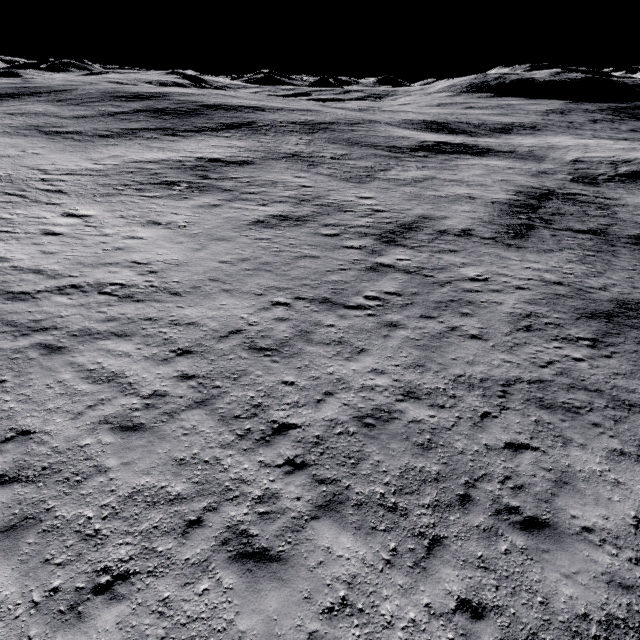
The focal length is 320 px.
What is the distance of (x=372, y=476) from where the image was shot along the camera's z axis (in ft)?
24.5

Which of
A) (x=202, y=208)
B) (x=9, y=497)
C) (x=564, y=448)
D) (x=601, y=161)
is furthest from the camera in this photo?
(x=601, y=161)

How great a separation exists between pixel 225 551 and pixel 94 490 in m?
2.96

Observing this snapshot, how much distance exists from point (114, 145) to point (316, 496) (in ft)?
148

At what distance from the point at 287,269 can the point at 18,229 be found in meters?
13.9

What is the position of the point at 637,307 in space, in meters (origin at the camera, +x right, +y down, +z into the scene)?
(14.75, -0.58, 14.87)

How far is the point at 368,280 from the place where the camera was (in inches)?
599

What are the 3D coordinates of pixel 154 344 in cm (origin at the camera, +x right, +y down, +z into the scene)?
(-529, 78, 1022)

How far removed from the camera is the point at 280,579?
570cm

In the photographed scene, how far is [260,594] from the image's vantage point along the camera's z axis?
5484mm

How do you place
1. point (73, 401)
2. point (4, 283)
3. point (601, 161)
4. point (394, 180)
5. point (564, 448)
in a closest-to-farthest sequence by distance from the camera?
point (73, 401) → point (564, 448) → point (4, 283) → point (394, 180) → point (601, 161)

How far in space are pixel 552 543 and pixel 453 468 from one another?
2224 mm

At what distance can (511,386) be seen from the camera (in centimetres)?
1030

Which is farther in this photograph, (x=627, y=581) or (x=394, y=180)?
(x=394, y=180)

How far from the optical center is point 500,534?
6.75 m

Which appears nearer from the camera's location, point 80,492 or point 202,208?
point 80,492

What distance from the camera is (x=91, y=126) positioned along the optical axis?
1747 inches

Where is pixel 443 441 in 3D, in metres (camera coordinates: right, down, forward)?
(3.24, 3.19, 8.41)

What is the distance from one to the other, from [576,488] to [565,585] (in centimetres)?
241

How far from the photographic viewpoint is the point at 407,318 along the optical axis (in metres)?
12.9

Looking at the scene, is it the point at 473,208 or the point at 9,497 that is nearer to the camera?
the point at 9,497

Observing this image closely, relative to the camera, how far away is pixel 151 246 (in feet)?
53.4

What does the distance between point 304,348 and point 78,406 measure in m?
6.32
